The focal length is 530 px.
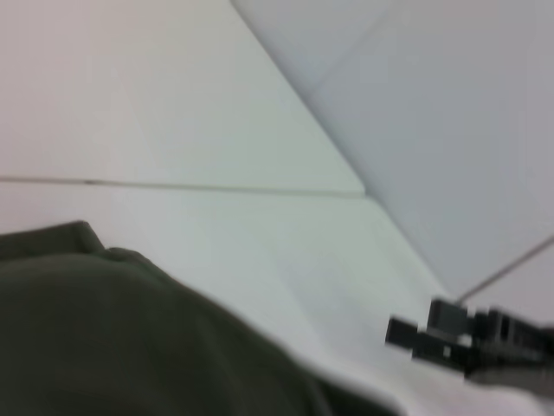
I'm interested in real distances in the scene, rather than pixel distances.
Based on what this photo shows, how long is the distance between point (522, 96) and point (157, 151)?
1.553 ft

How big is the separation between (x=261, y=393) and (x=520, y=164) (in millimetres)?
486

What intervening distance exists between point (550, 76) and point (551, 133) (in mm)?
69

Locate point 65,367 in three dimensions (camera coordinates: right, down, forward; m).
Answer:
(-0.103, 0.078, 0.266)

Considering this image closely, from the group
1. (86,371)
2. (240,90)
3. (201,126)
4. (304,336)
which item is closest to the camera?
(86,371)

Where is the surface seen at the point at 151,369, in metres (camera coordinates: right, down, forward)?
(-0.068, 0.089, 0.300)

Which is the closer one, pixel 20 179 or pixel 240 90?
pixel 20 179

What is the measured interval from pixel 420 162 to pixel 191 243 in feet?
1.43

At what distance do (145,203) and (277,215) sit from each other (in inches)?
6.57

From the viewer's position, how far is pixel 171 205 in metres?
0.42

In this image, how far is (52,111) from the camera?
1.289 ft

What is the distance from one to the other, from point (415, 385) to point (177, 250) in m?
0.27

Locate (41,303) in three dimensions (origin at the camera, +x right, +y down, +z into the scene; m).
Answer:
(-0.121, 0.049, 0.280)

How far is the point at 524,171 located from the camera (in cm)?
66.4

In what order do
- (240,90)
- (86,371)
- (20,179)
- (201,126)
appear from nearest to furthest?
(86,371) < (20,179) < (201,126) < (240,90)

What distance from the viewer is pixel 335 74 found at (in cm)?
80.9

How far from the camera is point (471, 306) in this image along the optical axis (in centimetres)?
69.9

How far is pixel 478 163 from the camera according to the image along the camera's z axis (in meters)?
0.69

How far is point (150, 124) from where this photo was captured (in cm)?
47.6

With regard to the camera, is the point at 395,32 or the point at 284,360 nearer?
the point at 284,360

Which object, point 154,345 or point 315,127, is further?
point 315,127

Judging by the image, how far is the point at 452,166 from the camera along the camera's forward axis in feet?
2.34

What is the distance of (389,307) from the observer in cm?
56.5
